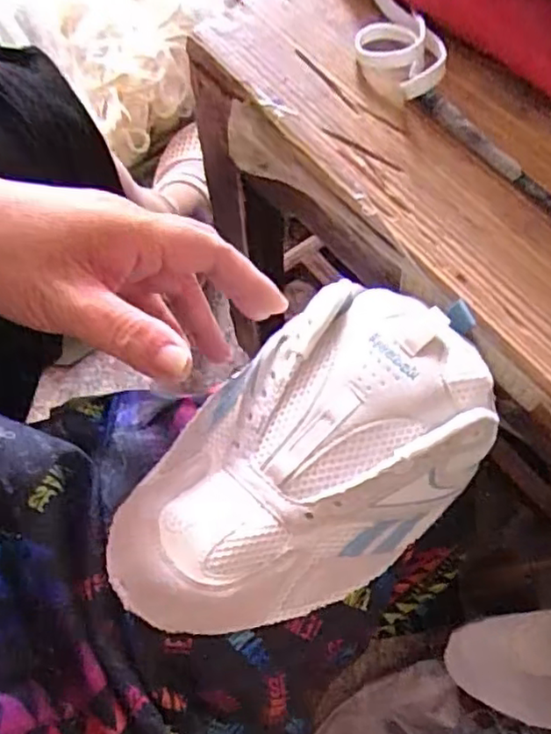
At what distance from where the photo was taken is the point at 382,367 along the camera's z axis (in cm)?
30.4

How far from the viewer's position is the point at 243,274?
321 millimetres

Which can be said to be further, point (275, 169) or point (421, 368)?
point (275, 169)

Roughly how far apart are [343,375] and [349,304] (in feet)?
0.134

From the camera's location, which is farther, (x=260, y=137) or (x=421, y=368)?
(x=260, y=137)

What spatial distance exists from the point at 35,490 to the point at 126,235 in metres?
0.137

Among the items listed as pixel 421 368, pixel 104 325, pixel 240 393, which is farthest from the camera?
pixel 240 393

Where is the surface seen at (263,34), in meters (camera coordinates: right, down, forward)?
(-0.005, -0.190, 0.408)

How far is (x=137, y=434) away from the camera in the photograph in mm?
382

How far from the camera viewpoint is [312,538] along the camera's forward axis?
0.303 metres

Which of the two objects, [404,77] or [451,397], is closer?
[451,397]

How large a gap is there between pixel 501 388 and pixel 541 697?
0.374m

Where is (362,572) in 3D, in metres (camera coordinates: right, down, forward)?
(0.047, 0.110, 0.321)

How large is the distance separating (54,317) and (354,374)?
135 millimetres

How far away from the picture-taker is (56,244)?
272mm

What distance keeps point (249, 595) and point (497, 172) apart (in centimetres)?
26.5

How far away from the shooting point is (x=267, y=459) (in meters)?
0.307

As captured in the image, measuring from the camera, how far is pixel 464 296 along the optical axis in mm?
339

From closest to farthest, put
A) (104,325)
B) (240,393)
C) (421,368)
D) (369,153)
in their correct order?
1. (104,325)
2. (421,368)
3. (240,393)
4. (369,153)

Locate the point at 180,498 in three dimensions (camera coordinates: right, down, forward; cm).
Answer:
(-4.6, 6.6, 30.6)

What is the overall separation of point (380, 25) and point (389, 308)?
7.19 inches

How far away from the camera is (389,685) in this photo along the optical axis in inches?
25.40

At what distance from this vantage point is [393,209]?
1.187 feet
